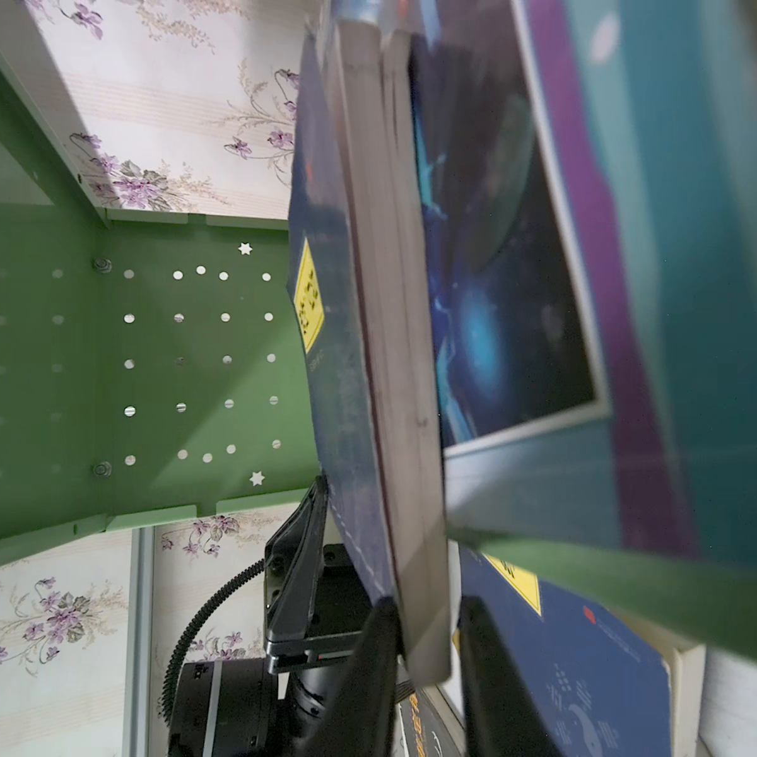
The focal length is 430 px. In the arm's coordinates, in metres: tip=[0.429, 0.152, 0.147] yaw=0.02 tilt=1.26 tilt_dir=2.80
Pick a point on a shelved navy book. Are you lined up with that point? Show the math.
Shelved navy book: at (593, 674)
Spot straight below the gripper: (417, 618)
Error right in the picture ~ -0.064 m (as if seen from straight overhead; perspective puts the point's pixel right of the landing spot)
Error up in the picture ~ -0.094 m
Picture right, in the arm's axes = (cos(yaw), sin(yaw)) = (cos(0.02), sin(0.02)) = (1.000, 0.020)
Picture up, in the arm's axes = (-sin(yaw), cos(yaw)) = (-0.020, 1.000)
Move = error right * picture right + error up * picture up = -0.064 * (1.000, 0.020) + (-0.094) * (-0.020, 1.000) = (-0.062, -0.095) m
Goal = tip + move = (0.429, 0.152) + (-0.062, -0.095) = (0.367, 0.057) m
Length of the move = sqrt((-0.062)**2 + (-0.095)**2) = 0.113 m
Lined up (within 0.02 m)? 0.113 >= 0.02, so no
